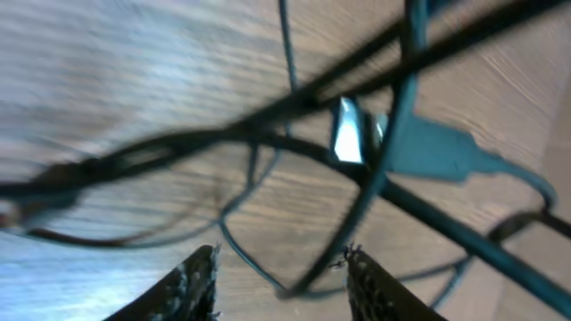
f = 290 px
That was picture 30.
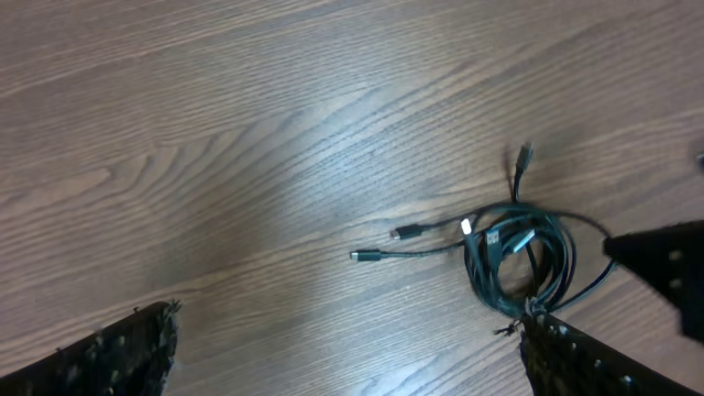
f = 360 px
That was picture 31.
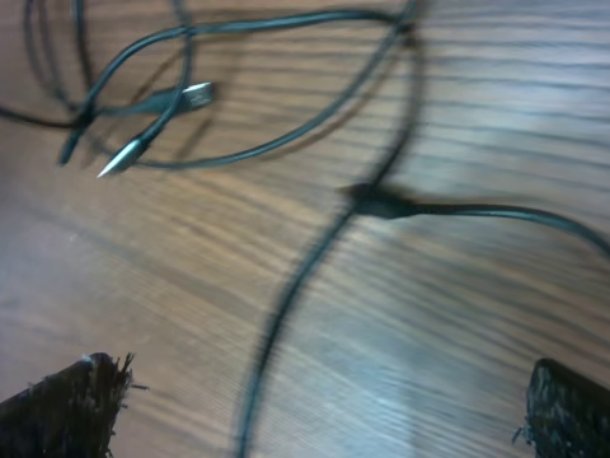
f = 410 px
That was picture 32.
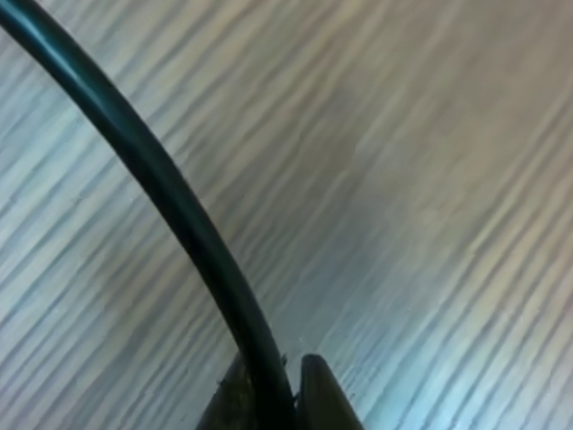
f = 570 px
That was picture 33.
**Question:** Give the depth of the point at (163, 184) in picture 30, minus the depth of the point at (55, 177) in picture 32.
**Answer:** -0.123 m

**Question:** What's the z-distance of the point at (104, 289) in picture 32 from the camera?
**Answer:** 0.315 m

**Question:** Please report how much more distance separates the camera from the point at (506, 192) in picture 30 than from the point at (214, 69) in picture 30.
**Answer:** 0.345 m

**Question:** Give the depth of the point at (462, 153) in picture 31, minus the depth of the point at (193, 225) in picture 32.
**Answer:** 0.105 m

